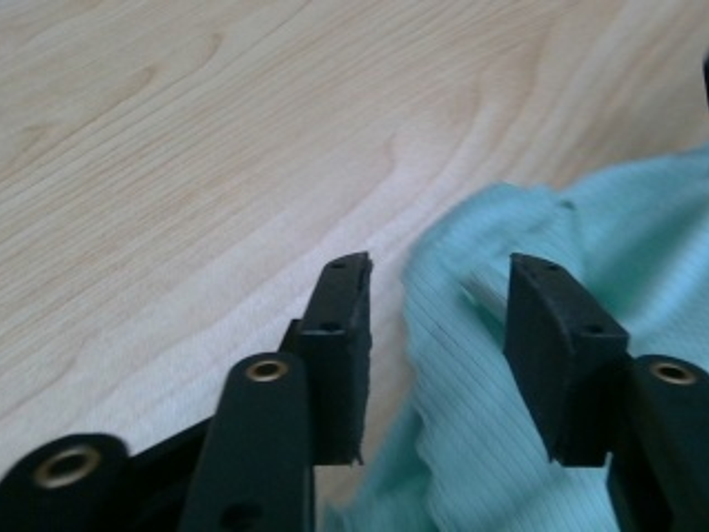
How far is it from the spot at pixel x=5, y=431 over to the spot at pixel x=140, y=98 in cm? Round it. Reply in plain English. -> The distance is about 13 centimetres.
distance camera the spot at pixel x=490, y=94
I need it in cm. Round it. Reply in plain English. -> Approximately 21 centimetres.
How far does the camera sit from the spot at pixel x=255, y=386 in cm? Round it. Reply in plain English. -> 7 centimetres, roughly.
